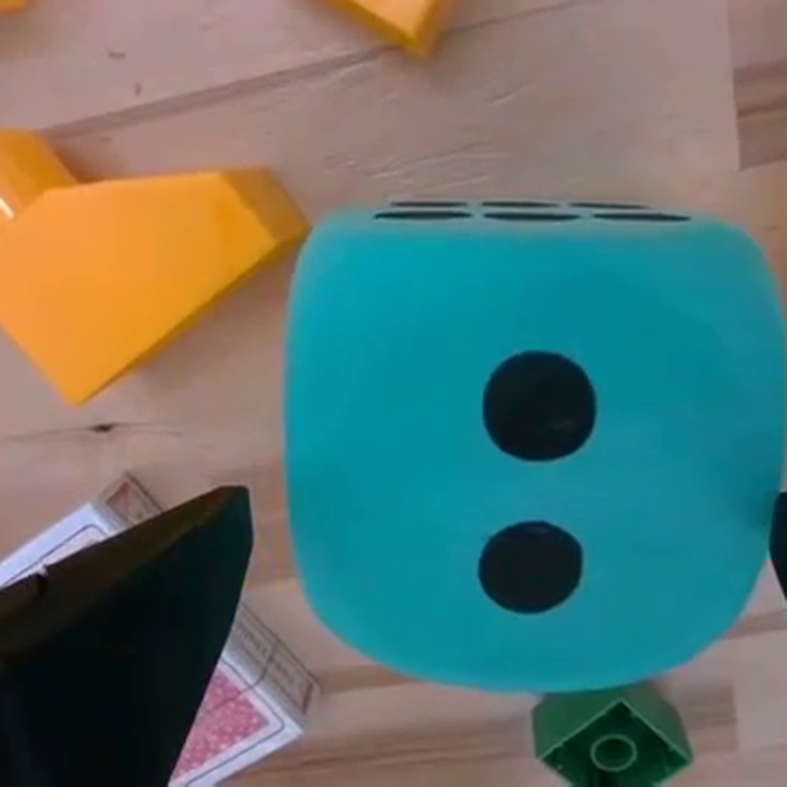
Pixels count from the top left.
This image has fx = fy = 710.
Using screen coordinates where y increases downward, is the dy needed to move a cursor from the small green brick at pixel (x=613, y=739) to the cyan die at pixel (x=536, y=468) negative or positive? Negative
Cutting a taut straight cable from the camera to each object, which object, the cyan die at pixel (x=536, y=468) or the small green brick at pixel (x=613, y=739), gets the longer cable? The small green brick
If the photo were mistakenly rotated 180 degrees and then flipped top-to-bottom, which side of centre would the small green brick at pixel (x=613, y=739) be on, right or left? Left
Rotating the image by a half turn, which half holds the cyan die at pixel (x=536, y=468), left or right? Left
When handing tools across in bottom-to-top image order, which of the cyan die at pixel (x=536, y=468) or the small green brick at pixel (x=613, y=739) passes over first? The small green brick
